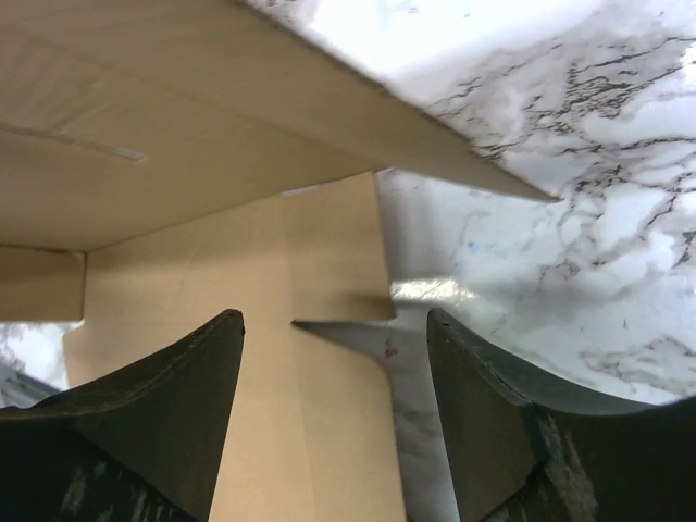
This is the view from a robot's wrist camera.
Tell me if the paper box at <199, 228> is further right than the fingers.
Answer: nope
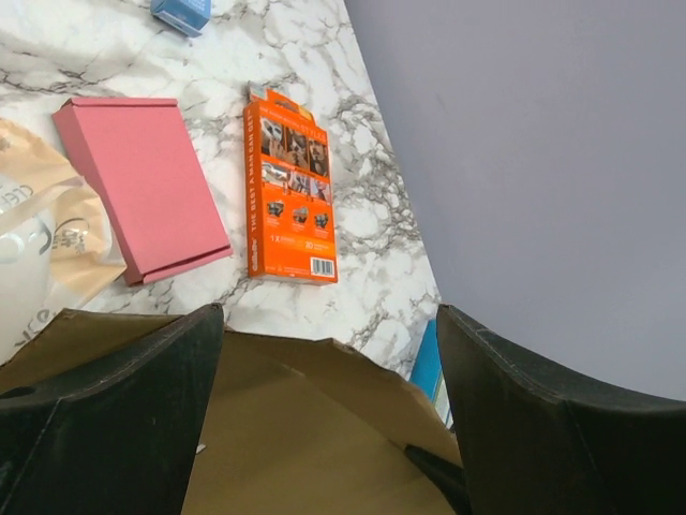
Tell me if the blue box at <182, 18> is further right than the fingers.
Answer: nope
